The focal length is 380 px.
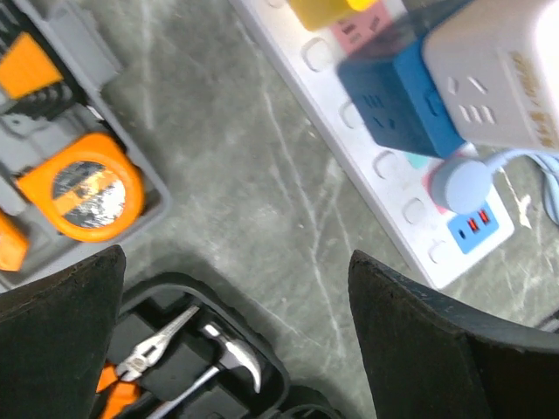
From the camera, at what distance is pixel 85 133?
0.210m

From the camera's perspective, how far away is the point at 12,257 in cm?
21.2

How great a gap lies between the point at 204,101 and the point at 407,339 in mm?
194

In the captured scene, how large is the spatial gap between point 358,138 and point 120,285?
0.168 m

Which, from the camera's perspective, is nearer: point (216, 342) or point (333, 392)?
point (216, 342)

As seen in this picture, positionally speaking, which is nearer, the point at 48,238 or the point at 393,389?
the point at 393,389

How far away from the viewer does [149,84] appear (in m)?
0.228

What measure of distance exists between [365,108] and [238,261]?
0.138m

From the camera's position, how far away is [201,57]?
9.11 inches

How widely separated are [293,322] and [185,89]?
0.196m

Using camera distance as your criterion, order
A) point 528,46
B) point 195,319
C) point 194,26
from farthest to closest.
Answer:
point 195,319 → point 194,26 → point 528,46

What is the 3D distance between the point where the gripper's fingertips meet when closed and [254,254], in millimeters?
133

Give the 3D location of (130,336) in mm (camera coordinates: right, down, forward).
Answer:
(-100, 85, 245)

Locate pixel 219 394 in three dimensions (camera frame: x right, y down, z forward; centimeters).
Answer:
(-4.5, 13.8, 27.8)

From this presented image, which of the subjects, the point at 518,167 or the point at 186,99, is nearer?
the point at 186,99

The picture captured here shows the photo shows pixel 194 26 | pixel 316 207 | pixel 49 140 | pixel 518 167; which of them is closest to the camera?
pixel 49 140

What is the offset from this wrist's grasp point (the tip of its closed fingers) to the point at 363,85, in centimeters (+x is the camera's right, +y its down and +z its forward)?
(6.2, -8.5, 5.9)

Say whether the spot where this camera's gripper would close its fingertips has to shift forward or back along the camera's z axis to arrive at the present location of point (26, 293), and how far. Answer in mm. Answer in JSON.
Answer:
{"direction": "back", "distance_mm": 58}

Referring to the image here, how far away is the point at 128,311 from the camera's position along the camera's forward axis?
237 millimetres

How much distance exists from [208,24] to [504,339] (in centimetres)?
22.5

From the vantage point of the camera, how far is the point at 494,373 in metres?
0.061

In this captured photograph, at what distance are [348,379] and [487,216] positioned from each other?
182 mm

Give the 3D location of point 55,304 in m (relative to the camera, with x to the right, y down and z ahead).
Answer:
(-0.058, 0.024, 0.092)

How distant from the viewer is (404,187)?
0.261 m

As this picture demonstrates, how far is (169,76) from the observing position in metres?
0.229

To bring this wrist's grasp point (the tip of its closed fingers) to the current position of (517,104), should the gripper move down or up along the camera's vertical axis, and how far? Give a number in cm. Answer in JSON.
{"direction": "up", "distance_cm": 5.8}

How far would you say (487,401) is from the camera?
63 mm
